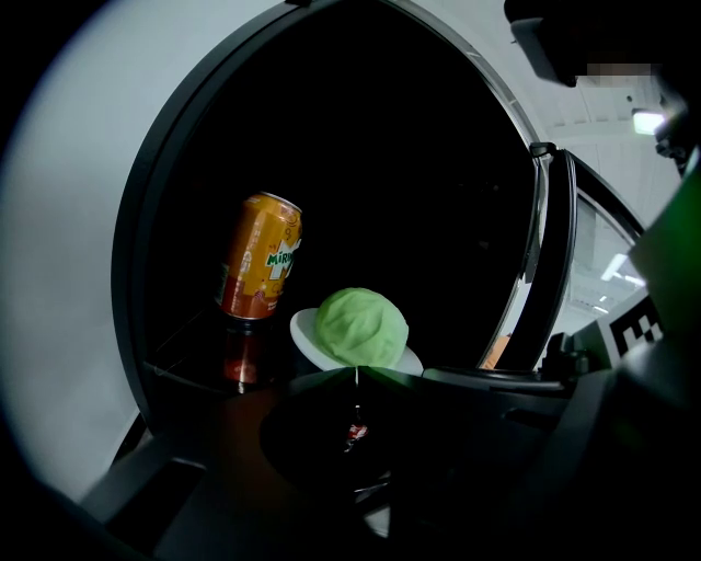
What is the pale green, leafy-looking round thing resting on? A white plate or dish
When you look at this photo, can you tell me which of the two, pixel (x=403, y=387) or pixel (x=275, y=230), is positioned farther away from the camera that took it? pixel (x=275, y=230)
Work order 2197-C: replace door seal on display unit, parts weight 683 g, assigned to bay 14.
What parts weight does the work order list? The work order lists a parts weight of 683 g.
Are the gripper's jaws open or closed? Can't tell clearly; it's too dark
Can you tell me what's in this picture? A wrist or gripper camera looks into a dark, black-framed compartment holding an orange Mirinda can and a green cabbage-like object on a white dish.
